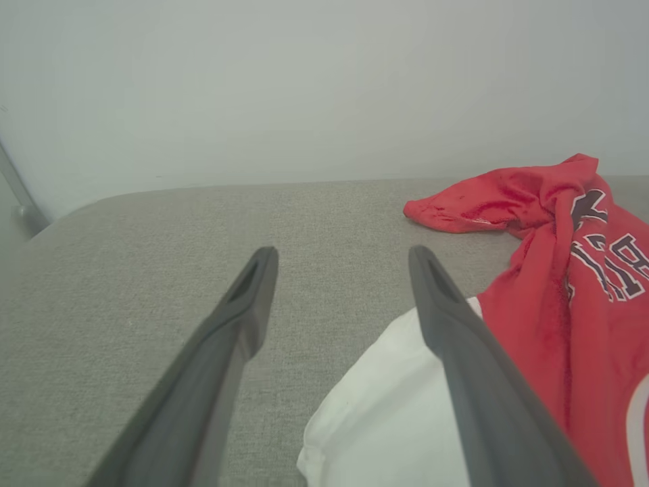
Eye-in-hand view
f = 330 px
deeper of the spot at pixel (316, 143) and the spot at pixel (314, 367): The spot at pixel (316, 143)
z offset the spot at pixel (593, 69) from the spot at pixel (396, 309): 28.4 cm
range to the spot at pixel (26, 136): 62.0 cm
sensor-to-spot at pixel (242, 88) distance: 56.8 cm
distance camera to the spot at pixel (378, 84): 55.8 cm
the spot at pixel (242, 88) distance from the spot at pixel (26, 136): 41.0 cm
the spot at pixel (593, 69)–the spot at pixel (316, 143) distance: 52.3 cm
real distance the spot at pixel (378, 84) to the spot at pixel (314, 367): 50.3 cm
